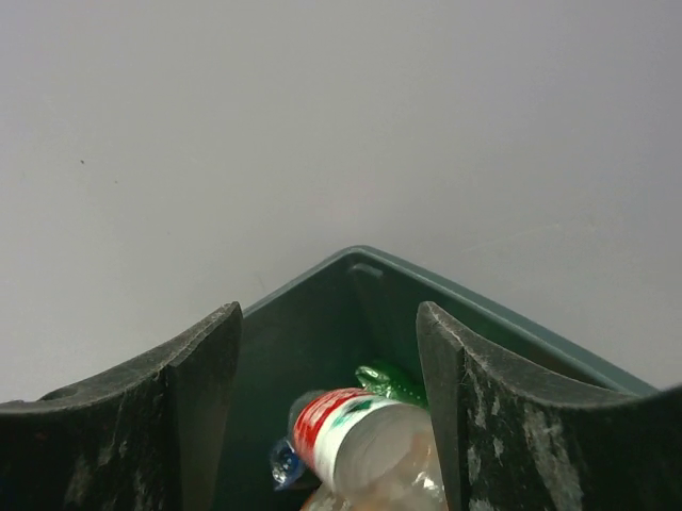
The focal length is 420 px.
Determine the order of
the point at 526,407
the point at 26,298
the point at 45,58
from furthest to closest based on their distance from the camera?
1. the point at 26,298
2. the point at 45,58
3. the point at 526,407

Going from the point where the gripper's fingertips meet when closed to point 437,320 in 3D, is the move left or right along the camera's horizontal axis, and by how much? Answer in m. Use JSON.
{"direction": "right", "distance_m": 0.033}

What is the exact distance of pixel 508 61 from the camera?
1.025ft

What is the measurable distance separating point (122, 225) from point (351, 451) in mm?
299

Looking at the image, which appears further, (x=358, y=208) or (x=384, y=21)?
(x=358, y=208)

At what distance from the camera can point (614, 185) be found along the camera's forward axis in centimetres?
34.9

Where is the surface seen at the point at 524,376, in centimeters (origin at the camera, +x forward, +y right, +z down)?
(8.1, 3.5, 2.3)

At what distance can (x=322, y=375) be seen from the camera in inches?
15.24

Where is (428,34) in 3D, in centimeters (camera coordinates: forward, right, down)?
(30.9, 6.3, -16.7)

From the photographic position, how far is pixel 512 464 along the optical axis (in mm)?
66

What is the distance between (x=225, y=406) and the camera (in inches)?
5.04

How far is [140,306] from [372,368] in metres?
0.26

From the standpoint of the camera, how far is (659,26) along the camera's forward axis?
11.57 inches

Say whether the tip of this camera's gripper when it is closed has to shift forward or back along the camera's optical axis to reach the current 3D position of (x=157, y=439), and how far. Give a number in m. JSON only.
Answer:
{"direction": "back", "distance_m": 0.066}

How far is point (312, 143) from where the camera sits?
1.152ft

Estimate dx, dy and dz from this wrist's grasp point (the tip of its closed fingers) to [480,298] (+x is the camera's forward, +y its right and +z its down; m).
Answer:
(0.110, 0.090, 0.005)

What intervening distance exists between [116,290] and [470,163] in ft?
1.22

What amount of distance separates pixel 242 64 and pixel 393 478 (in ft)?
1.03

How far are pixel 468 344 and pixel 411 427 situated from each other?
0.548ft

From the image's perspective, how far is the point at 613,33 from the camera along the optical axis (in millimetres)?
298

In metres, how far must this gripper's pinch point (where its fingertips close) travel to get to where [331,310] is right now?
0.23

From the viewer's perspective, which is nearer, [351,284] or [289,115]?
[289,115]

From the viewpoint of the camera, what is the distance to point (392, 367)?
404 mm

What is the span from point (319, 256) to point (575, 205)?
9.22 inches

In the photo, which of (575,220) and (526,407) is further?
(575,220)

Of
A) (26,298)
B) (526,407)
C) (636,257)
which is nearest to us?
(526,407)

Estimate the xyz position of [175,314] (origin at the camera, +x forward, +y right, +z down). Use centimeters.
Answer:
(44.9, -18.2, 6.0)
